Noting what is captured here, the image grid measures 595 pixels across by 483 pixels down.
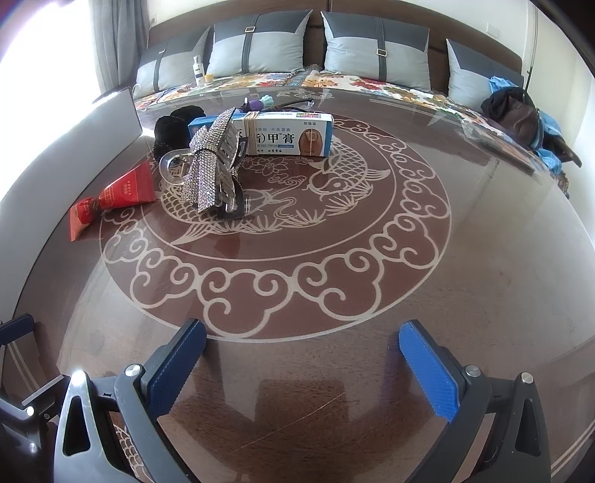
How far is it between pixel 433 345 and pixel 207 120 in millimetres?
247

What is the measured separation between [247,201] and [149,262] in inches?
3.47

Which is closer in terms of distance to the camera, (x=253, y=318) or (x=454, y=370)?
(x=454, y=370)

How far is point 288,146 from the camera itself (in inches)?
7.92

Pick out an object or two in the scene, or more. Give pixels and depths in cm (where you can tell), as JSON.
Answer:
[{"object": "black scrunchie", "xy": [175, 130], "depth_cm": 19.3}, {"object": "rhinestone bow clip", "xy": [206, 164], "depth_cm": 13.1}, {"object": "dark bag", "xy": [519, 115]}, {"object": "round glass-topped table", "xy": [483, 260]}, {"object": "white board", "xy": [123, 108]}, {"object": "red tube", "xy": [119, 193], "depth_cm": 15.9}]

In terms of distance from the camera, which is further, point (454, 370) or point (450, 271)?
point (450, 271)

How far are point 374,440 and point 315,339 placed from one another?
63mm

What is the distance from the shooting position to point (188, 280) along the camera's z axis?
0.130 meters

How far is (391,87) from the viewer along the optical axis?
75.5 centimetres

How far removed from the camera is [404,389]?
9.3cm

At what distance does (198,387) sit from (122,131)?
39.6cm

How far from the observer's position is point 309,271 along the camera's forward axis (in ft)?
0.444

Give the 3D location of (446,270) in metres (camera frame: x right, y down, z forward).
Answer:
(0.100, 0.011, 0.134)

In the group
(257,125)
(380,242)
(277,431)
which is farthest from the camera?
(257,125)

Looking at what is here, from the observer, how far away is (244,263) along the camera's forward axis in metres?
0.138

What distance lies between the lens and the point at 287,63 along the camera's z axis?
83.6 cm

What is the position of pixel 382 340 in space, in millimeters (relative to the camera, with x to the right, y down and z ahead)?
(43, 45, 110)

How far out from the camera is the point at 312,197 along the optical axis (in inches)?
6.83
